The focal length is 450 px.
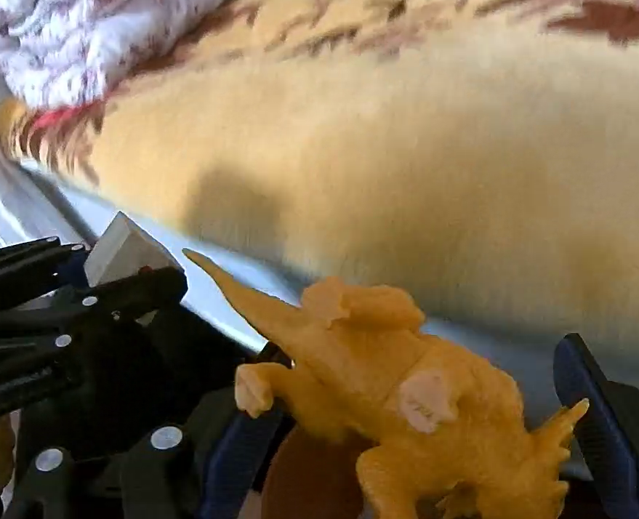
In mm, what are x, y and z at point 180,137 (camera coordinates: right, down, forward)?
(-114, -94, 337)

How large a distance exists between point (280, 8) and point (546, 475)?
0.589 m

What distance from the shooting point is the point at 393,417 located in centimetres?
9.0

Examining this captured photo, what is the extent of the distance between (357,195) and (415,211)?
3.3 cm

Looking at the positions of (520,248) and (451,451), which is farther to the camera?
(520,248)

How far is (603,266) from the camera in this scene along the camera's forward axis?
0.142 meters

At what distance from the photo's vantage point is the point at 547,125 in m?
0.188

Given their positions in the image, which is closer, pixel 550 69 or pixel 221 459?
pixel 221 459

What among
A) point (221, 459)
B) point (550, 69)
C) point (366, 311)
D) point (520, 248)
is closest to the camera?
point (221, 459)

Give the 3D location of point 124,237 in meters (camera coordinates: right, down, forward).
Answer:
(-0.093, -0.009, 0.198)

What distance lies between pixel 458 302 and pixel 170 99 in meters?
0.343

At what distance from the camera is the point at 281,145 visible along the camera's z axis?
0.872 ft

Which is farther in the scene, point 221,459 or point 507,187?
point 507,187

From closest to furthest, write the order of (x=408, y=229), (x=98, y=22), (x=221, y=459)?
(x=221, y=459) → (x=408, y=229) → (x=98, y=22)

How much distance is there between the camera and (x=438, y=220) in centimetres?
18.6

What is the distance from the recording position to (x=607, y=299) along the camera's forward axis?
5.59 inches

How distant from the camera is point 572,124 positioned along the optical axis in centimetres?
18.3

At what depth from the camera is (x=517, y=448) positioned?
84 mm

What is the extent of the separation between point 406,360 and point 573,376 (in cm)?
4.1

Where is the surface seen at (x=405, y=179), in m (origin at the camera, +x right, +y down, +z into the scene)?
(0.039, -0.037, 0.202)

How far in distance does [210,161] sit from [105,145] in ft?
0.582

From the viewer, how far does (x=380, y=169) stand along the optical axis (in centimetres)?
21.3

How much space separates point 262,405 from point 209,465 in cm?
2.0
